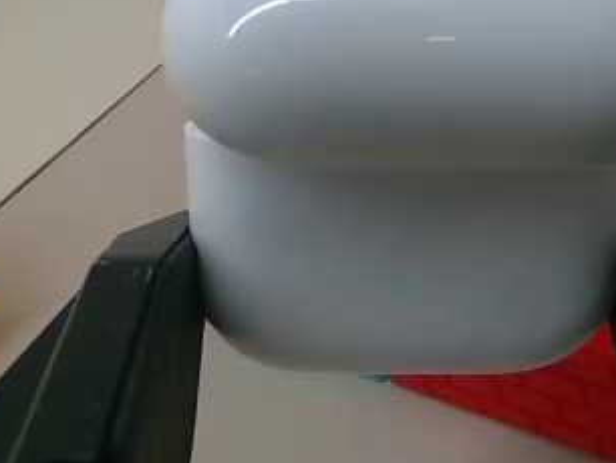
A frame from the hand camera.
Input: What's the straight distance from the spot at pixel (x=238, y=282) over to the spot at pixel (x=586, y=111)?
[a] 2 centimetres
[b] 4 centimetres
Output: b
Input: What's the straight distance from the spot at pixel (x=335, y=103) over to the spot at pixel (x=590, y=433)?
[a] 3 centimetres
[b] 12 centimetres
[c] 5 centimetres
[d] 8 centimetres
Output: b
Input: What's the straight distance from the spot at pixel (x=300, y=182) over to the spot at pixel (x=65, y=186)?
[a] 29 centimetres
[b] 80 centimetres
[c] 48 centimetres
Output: a
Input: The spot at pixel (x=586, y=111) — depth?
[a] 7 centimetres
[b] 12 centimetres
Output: a
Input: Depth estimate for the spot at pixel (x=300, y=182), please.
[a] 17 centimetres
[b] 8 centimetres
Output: b
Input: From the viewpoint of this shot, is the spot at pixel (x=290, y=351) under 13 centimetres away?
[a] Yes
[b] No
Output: a
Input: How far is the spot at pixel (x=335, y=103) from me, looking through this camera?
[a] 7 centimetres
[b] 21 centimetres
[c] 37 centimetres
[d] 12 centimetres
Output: a
